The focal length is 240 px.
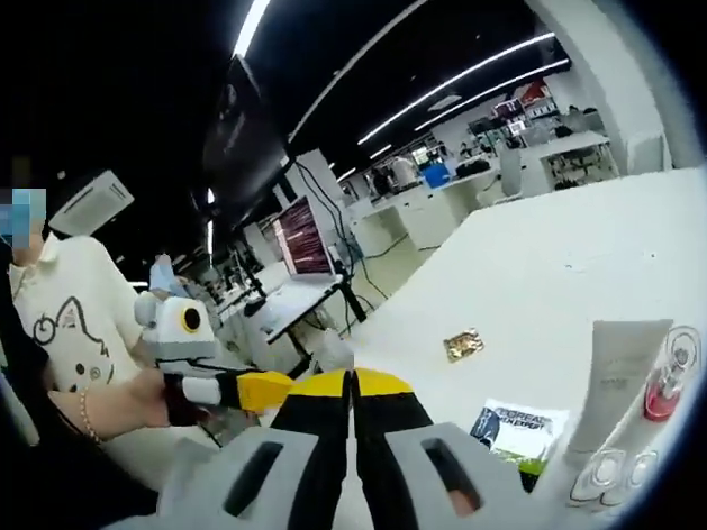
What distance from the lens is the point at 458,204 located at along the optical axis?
2.60 metres

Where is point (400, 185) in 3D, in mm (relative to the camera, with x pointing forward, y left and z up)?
(4544, -952, 1596)

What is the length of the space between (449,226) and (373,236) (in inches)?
56.94

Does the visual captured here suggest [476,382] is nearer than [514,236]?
Yes

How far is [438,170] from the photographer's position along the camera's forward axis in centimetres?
257.2

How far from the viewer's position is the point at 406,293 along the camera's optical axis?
2.178 feet

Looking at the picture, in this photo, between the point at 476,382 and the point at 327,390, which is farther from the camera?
the point at 476,382

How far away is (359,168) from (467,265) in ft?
16.18

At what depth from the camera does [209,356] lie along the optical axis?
205 mm

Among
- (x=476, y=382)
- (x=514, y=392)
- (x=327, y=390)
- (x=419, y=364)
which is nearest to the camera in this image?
(x=327, y=390)

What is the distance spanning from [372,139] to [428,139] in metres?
1.42

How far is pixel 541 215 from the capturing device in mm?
610

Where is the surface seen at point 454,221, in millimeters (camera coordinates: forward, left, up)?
(2545, -1169, 500)

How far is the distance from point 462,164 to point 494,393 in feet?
8.89

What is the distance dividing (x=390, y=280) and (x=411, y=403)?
107.08 inches

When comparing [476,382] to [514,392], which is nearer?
[514,392]

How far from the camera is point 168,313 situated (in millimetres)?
170

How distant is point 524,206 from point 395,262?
8.240ft

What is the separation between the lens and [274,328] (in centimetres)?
54.9

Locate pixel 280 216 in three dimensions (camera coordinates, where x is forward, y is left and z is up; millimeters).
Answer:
(775, 249, 167)

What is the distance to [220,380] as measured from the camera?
5.57 inches

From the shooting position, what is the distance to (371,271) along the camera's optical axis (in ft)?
11.22

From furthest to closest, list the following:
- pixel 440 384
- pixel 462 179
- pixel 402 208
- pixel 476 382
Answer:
pixel 402 208 → pixel 462 179 → pixel 440 384 → pixel 476 382
